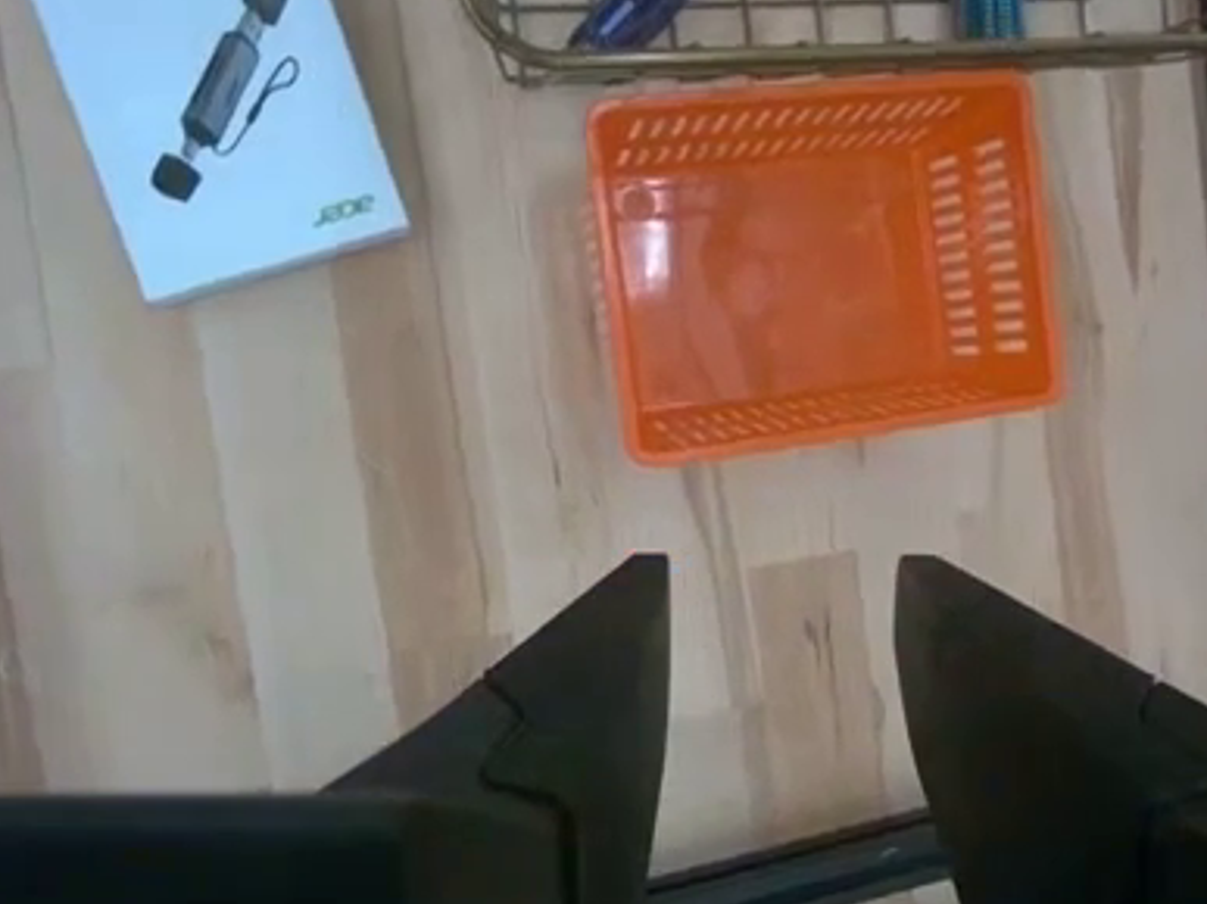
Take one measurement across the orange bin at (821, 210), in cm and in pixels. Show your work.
Real span: about 11.7 cm
Edges: (805, 86), (846, 436)
Span in pixels = sqrt((846 - 805)^2 + (436 - 86)^2) = 352 px
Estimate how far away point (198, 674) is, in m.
0.335
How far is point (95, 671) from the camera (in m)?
0.327
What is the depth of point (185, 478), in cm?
33.3
